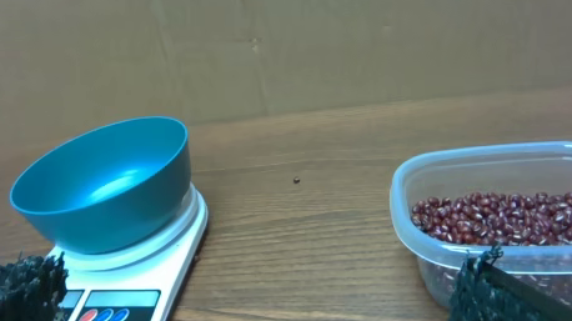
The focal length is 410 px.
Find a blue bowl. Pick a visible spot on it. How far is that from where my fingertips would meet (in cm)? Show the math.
Where the fingertips would meet: pixel (260, 278), depth ~ 9.5 cm
Blue bowl: pixel (103, 164), depth ~ 45.1 cm
Ahead = object depth - fingertip depth = 45.1 - 9.5 = 35.6 cm
Right of the fingertips ~ -17.6 cm
Down from the fingertips ~ 0.4 cm
Straight-line distance = sqrt(ahead**2 + right**2 + down**2) = sqrt(35.6**2 + (-17.6)**2 + 0.4**2) = 39.7 cm
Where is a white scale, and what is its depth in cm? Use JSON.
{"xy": [124, 282], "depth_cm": 34.2}
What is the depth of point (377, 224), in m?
0.374
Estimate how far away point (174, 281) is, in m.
0.333
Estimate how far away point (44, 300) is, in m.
0.089
